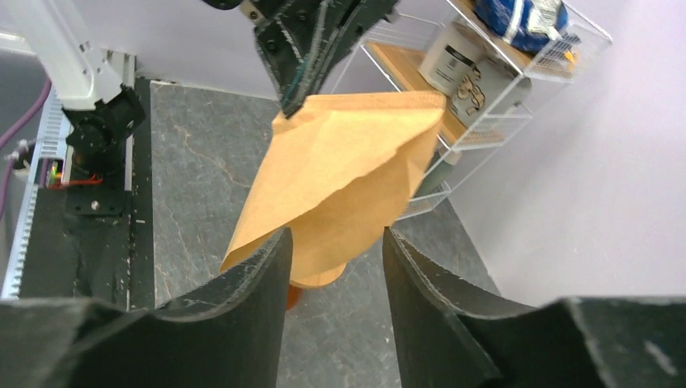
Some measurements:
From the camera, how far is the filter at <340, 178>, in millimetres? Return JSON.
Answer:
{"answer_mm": 160}
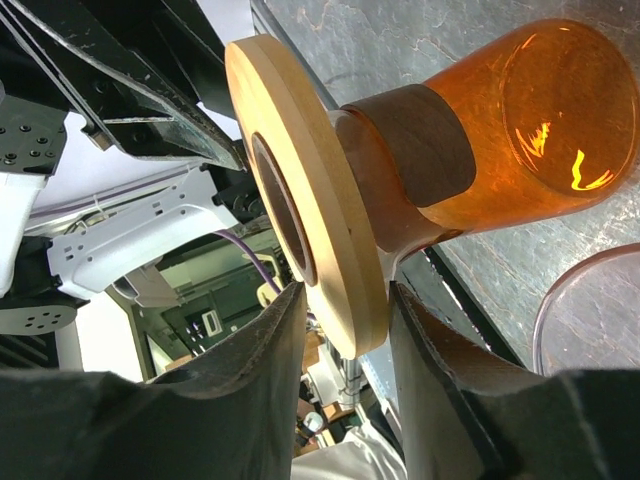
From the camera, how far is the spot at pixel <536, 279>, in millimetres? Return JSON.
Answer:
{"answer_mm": 260}
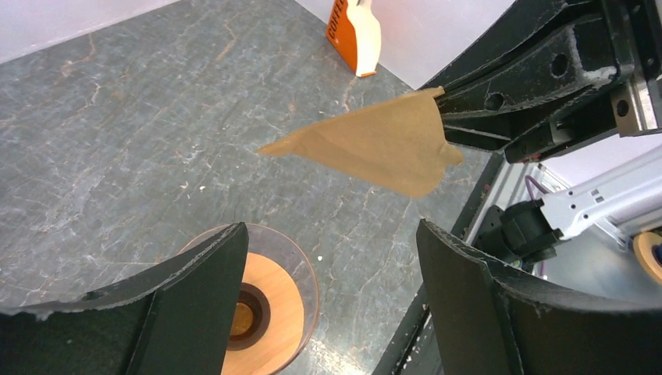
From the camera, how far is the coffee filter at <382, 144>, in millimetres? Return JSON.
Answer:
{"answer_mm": 172}
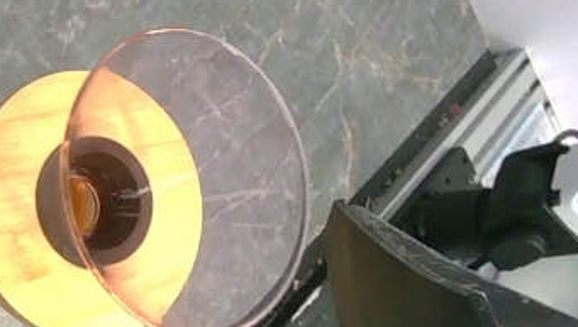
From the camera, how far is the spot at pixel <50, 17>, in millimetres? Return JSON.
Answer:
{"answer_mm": 468}
